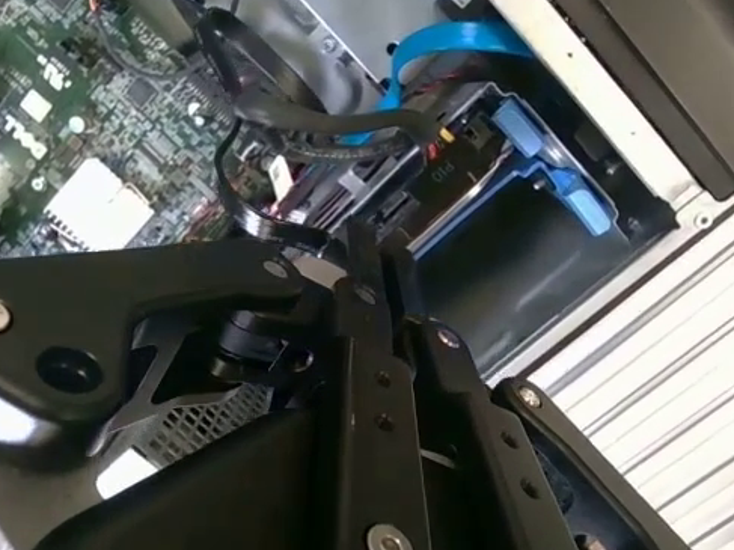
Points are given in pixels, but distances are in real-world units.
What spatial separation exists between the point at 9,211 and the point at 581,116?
0.307 metres

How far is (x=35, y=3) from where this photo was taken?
29.9cm

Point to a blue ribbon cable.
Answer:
(449,45)

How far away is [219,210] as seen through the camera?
32.5 centimetres

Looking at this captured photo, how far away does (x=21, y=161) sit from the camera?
0.322 metres

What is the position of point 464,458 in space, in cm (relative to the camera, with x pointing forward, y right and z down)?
(9.3, 1.5, 2.9)

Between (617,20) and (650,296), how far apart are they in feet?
0.775

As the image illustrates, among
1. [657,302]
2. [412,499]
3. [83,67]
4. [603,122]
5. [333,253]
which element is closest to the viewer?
[412,499]

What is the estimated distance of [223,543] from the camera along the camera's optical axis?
2.55 inches

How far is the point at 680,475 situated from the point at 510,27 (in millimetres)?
342

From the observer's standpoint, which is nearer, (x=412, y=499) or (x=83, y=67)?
(x=412, y=499)

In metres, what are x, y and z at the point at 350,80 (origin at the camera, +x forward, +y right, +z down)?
(0.315, -0.009, -0.102)

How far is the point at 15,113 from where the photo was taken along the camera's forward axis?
31.5 cm

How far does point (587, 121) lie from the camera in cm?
17.3

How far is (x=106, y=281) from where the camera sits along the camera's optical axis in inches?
3.39

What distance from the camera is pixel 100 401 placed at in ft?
0.226

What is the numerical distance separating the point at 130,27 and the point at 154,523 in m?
0.299

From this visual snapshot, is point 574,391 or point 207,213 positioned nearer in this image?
point 207,213
